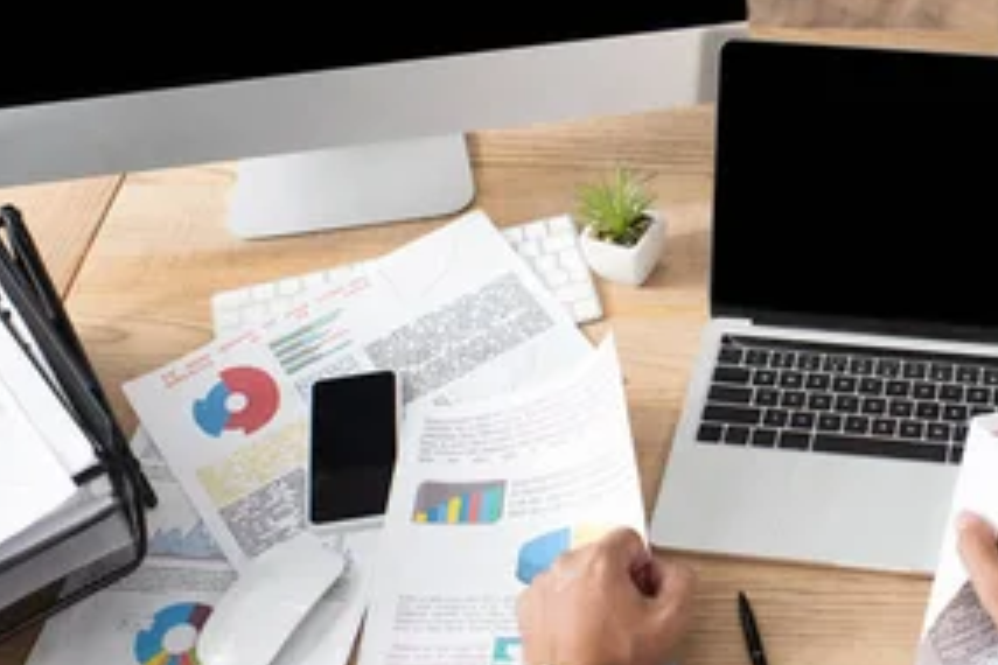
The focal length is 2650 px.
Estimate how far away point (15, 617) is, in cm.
166.1
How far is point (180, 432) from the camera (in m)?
1.772
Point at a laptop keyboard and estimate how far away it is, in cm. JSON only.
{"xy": [866, 397], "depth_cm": 177.3}
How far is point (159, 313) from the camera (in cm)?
187.1
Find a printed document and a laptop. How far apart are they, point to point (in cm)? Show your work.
Printed document: at (334, 334), depth: about 183.9 cm
Laptop: at (894, 288), depth: about 180.2 cm
Difference across the image: about 39.0 cm
Depth difference = 183.9 - 180.2 = 3.7 cm
Total distance = sqrt(difference across the image^2 + depth difference^2) = sqrt(39.0^2 + 3.7^2) = 39.2 cm
